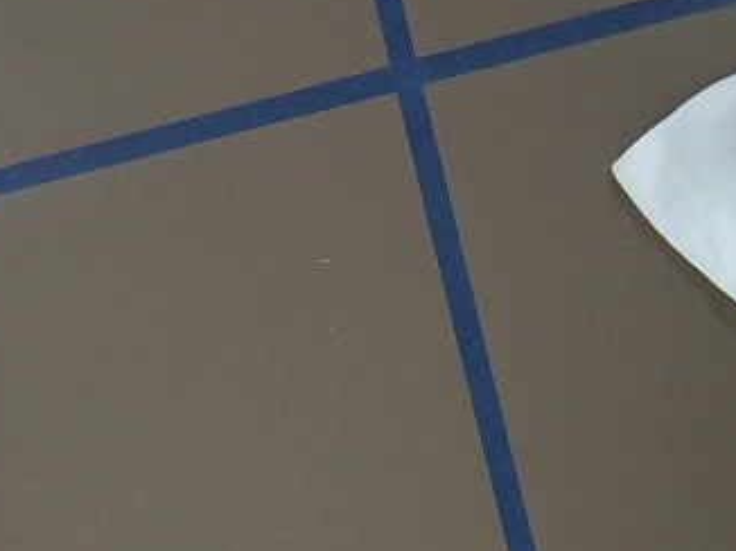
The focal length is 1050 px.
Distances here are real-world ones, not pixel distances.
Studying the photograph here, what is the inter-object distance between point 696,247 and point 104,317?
22.1 centimetres

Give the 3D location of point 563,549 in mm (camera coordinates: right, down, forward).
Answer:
(72, 101, 377)

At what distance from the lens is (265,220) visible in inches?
15.63

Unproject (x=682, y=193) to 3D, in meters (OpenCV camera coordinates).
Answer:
(0.114, -0.030, 0.381)

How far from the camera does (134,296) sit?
40.0cm

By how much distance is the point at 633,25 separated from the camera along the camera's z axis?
391 mm

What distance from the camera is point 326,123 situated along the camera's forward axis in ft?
1.305

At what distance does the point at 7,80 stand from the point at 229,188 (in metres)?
0.095

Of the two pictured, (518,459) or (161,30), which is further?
(161,30)

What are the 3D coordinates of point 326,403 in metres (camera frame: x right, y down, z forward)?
(-0.016, 0.048, 0.390)

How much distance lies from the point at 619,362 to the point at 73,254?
20.8cm

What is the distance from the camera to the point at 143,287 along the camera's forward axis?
0.400 meters

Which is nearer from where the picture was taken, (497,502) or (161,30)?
(497,502)

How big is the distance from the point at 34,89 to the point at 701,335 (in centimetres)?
26.5

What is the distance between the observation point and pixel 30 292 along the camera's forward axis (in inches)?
15.89

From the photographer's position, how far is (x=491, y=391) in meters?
0.384

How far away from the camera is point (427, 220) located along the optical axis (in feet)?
1.284

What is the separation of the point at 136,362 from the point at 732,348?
0.725 ft

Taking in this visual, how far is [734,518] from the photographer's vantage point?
372 mm

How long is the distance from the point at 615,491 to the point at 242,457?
0.139m
